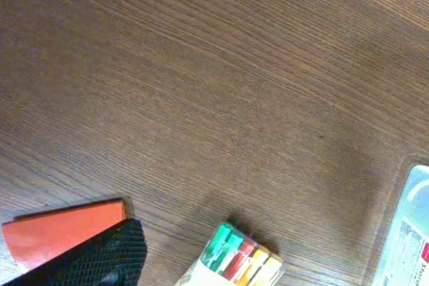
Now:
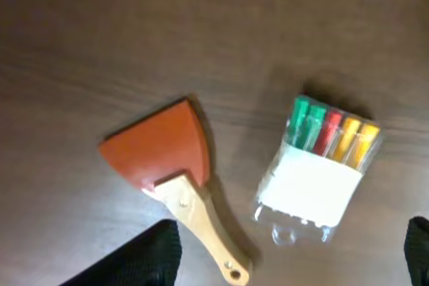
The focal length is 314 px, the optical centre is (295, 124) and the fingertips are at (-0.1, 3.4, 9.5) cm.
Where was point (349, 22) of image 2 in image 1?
[277, 174]
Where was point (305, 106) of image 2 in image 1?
[226, 233]
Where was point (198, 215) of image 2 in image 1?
out of view
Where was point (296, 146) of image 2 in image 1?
[210, 268]
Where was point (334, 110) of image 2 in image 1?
[249, 241]
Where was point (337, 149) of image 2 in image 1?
[243, 277]
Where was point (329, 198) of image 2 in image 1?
out of view
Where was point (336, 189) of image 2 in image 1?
out of view
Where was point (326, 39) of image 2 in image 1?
[257, 181]
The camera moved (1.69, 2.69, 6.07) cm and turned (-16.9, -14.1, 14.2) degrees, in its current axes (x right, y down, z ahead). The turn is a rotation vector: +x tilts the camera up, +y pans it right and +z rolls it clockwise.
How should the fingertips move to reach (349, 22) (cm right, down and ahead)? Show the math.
Match in image 1: (277, 174)
Lens distortion: small
Without the rotation = (277, 174) rotated by (16.9, 14.1, -14.2) degrees = (356, 74)
Shift in y = 74 − 22 = 52 px
Pixels from centre = 74 − 124 = -50 px
Depth = (focal length × move down − pixels from centre × move ahead) ÷ shift = (314 × 2.69 − (-50) × 6.07) ÷ 52 = (844.66 − (-303.5)) ÷ 52 = 1148.16 ÷ 52 = 22.1 cm
Right of the camera = (x − centre x) × depth ÷ focal length = (349 − 295) × 22.1 ÷ 314 = 3.8 cm
Down from the camera = (y − centre y) × depth ÷ focal length = (22 − 124) × 22.1 ÷ 314 = -7.2 cm
From the fingertips = (right, down, depth) − fingertips = (3.8, -7.2, 22.1) − (-0.1, 3.4, 9.5) = (3.9, -10.6, 12.6) cm
Between the fingers? no
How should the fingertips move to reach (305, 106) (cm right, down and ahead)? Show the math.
Match in image 1: (226, 233)
Lens distortion: small
Without the rotation = (226, 233) rotated by (16.9, 14.1, -14.2) degrees = (321, 139)
Shift in y = 139 − 106 = 33 px
Pixels from centre = 139 − 124 = 15 px
Depth = (focal length × move down − pixels from centre × move ahead) ÷ shift = (314 × 2.69 − 15 × 6.07) ÷ 33 = (844.66 − 91.05) ÷ 33 = 753.61 ÷ 33 = 22.8 cm
Right of the camera = (x − centre x) × depth ÷ focal length = (305 − 295) × 22.8 ÷ 314 = 0.7 cm
Down from the camera = (y − centre y) × depth ÷ focal length = (106 − 124) × 22.8 ÷ 314 = -1.3 cm
From the fingertips = (right, down, depth) − fingertips = (0.7, -1.3, 22.8) − (-0.1, 3.4, 9.5) = (0.8, -4.7, 13.3) cm
Between the fingers? no
